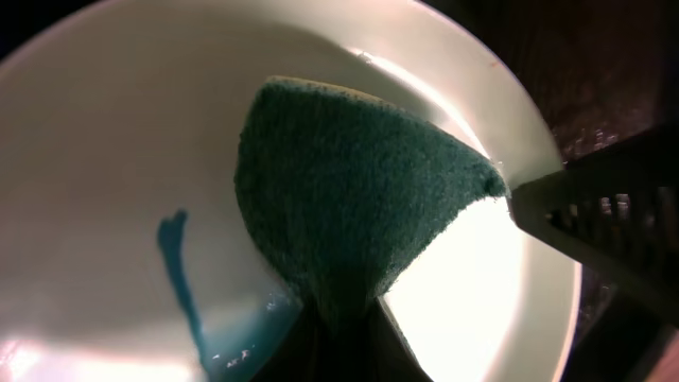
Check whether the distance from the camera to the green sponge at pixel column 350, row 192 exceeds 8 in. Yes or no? no
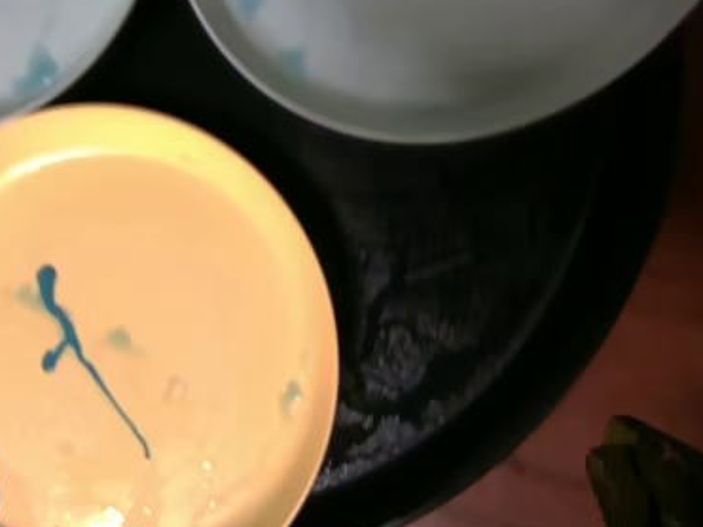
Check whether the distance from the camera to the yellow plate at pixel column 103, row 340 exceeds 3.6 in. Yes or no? yes
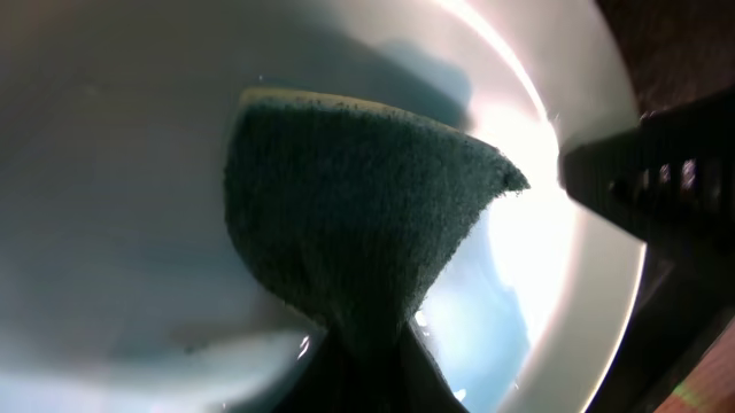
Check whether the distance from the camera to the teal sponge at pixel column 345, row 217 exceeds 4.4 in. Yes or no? no
